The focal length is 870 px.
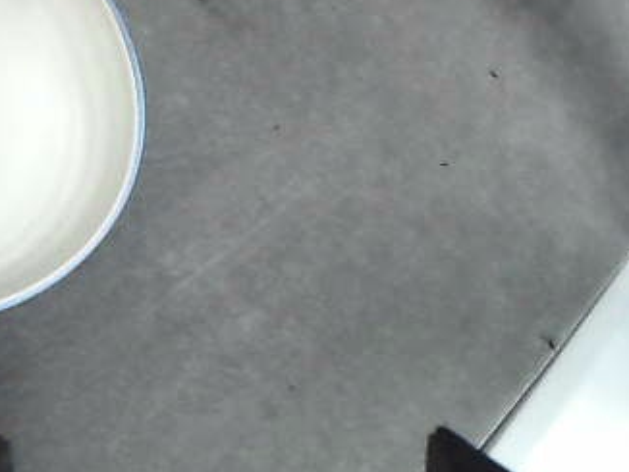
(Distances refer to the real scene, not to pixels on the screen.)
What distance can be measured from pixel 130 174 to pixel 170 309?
2.71 inches

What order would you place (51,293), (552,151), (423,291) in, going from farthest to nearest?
(552,151), (423,291), (51,293)

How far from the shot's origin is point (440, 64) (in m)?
0.506

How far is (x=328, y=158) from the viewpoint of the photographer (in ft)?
1.445

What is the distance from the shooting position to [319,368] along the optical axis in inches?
15.40

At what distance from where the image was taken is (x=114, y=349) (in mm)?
348

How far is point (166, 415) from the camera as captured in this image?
34.9 cm

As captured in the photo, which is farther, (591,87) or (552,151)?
(591,87)

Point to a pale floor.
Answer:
[344, 266]

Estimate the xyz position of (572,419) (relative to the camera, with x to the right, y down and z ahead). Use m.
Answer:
(0.126, 0.091, 0.448)

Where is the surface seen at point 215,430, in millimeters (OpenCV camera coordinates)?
(-41, 80, 356)

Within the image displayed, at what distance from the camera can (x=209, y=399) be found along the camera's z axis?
36.0 cm

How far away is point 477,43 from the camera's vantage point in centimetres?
52.9

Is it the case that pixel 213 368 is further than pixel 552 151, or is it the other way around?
pixel 552 151

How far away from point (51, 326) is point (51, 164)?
0.064m

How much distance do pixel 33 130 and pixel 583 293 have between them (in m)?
0.303

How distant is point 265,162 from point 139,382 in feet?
0.420

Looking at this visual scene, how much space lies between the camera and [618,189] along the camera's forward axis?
0.535 metres
